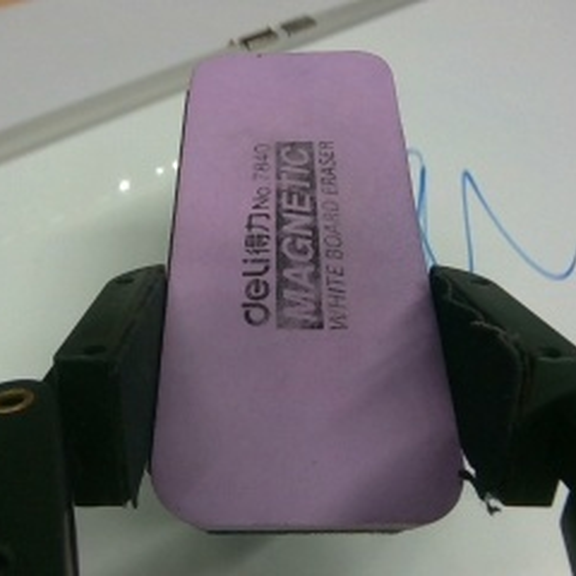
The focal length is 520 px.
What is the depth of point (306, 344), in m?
0.088
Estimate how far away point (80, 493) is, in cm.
7.4
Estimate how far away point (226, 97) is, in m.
0.113
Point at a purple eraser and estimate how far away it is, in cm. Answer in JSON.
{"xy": [308, 442], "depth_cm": 8.2}
